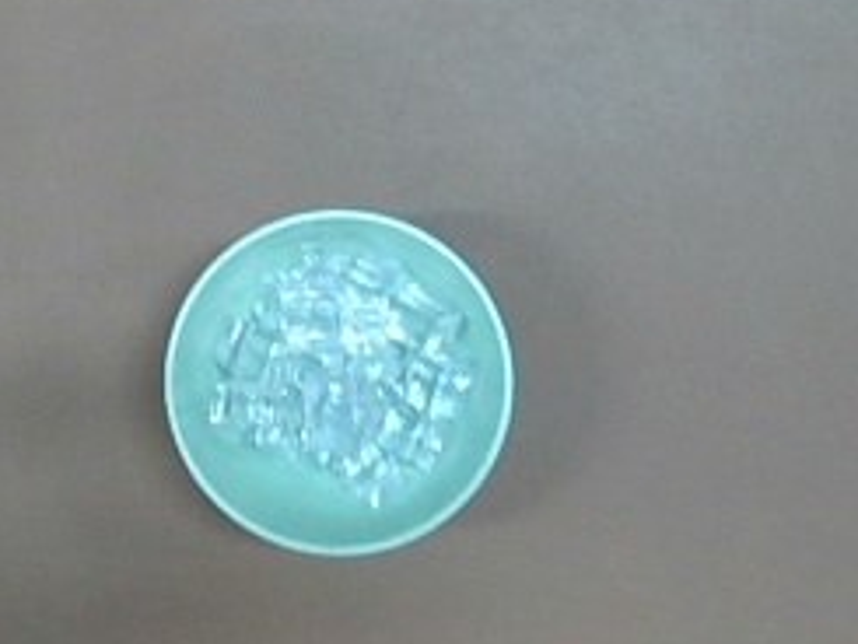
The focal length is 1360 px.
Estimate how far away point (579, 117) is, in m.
0.552
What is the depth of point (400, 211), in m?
0.560
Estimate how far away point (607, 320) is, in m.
0.568
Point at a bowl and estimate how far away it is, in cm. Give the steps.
Location: (187, 400)
Edges: (166, 383), (513, 383)
Span in pixels = 513 - 166 = 347 px
True span ~ 13.6 cm
Depth = focal length * true span / span in pixels = 1360 * 13.6 / 347 = 53.3 cm
